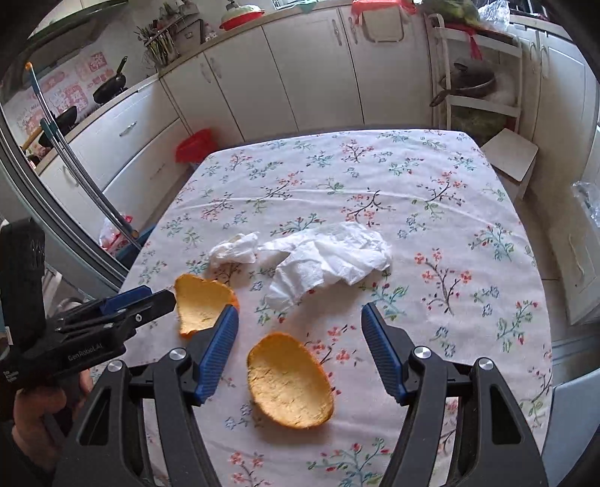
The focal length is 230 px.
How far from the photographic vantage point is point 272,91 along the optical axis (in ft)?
3.27

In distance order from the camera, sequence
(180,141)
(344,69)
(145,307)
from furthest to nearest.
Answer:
(180,141) → (344,69) → (145,307)

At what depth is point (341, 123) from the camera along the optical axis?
1.08m

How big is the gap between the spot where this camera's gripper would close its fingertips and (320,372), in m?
0.04

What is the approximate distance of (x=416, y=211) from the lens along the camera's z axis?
0.21 metres

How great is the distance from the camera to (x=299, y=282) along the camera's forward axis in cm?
16.8

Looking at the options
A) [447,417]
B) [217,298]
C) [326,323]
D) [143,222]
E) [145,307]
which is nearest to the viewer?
[447,417]

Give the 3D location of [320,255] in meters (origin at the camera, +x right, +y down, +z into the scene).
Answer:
(0.015, 0.003, 0.176)

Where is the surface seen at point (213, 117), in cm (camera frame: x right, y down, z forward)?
(-53.8, -83.0, 118.3)

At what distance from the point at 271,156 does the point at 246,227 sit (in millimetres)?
152

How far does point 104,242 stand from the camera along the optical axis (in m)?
0.79

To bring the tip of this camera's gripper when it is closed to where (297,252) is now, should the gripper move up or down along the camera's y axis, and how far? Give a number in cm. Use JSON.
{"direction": "up", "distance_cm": 3.5}

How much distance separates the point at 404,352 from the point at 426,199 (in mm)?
189

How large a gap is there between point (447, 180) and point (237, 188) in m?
0.28

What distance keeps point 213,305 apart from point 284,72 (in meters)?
1.17

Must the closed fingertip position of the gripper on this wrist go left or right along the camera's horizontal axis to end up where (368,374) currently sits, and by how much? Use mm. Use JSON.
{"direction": "right", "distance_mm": 46}

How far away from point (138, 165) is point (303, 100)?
0.96 metres

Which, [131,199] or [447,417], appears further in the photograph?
[131,199]

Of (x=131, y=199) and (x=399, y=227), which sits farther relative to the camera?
(x=131, y=199)

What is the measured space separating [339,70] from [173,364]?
1187 millimetres

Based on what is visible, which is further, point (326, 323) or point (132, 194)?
point (132, 194)

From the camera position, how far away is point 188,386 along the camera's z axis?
0.205 feet

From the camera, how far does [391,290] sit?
0.17m

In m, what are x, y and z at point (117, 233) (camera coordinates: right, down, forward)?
(-0.782, -0.073, 0.759)

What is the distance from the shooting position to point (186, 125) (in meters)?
1.25

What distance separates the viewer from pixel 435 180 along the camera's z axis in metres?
0.23

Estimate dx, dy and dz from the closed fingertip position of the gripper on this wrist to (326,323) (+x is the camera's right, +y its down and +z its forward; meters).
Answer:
(0.019, 0.019, 0.041)
